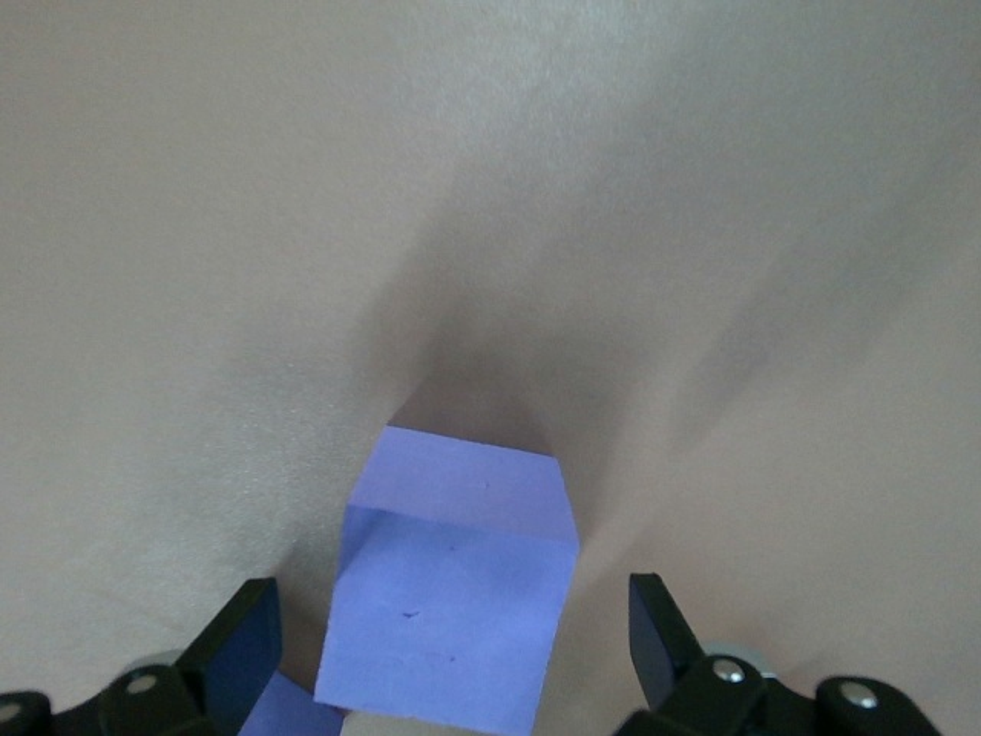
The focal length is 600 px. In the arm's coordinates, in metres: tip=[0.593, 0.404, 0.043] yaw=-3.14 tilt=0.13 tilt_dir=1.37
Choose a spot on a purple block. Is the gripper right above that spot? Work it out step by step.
Purple block: at (452, 615)
Where the gripper would land: (455, 586)
Gap right in the picture ~ 0.000 m
Gap up in the picture ~ -0.001 m
Picture right, in the arm's axes = (cos(yaw), sin(yaw)) = (cos(-3.14), sin(-3.14)) = (-1.000, -0.002)
Picture up, in the arm's axes = (-sin(yaw), cos(yaw)) = (0.002, -1.000)
Move = gap right * picture right + gap up * picture up = 0.000 * (-1.000, -0.002) + (-0.001) * (0.002, -1.000) = (0.000, 0.001) m
Goal = tip + move = (0.593, 0.404) + (0.000, 0.001) = (0.593, 0.405) m
Distance to move = sqrt(0.000**2 + 0.001**2) = 0.001 m
Lined up (within 0.02 m)? 0.001 < 0.02, so yes
